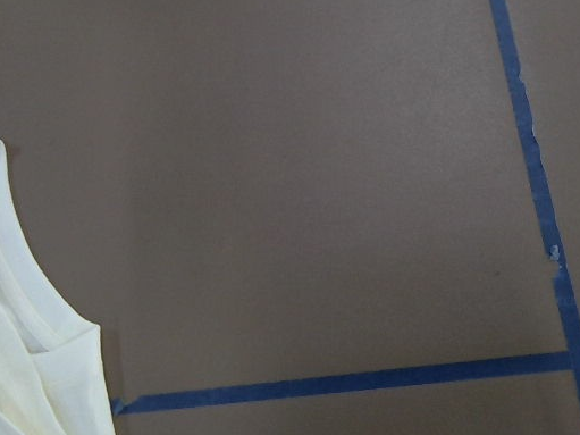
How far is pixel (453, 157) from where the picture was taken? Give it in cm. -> 32.6 centimetres
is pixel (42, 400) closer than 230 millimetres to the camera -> No
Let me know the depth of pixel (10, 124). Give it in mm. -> 401 millimetres
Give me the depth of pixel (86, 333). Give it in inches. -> 13.4 inches
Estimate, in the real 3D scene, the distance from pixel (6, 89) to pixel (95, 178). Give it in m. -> 0.115 metres
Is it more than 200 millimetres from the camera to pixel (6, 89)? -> Yes
